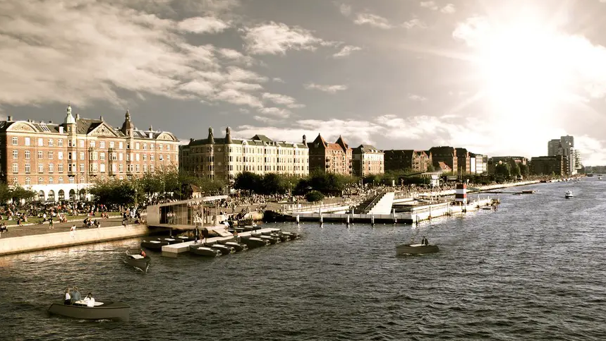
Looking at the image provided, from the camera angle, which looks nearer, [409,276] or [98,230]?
[409,276]

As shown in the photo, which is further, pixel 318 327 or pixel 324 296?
pixel 324 296

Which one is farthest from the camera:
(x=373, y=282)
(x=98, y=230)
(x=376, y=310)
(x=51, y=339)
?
(x=98, y=230)

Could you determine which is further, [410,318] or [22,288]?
[22,288]

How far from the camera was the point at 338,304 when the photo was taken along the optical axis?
43.1 m

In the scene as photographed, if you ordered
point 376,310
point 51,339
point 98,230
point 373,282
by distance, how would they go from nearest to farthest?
point 51,339 < point 376,310 < point 373,282 < point 98,230

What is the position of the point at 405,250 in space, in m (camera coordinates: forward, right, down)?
(65.96, 13.43, 10.58)

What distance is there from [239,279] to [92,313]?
16.6m

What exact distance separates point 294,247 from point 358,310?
3366 cm

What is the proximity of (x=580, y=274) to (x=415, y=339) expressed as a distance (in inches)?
1157

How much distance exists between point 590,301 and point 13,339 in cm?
4645

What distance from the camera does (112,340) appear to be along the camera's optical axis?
34.8 m

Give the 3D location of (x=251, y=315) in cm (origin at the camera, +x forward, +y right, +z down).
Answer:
(4020, -413, 1165)

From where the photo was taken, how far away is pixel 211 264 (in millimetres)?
61719

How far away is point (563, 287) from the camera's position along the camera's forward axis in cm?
4911

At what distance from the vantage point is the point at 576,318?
4012 cm

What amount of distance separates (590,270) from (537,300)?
55.7ft

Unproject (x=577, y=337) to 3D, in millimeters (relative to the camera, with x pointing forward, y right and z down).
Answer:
(36168, 19691, 11957)

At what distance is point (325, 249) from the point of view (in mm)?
71905

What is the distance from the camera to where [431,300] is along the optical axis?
146 ft

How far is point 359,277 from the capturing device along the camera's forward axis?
175ft

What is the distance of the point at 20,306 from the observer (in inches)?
1642

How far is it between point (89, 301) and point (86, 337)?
4.71 metres
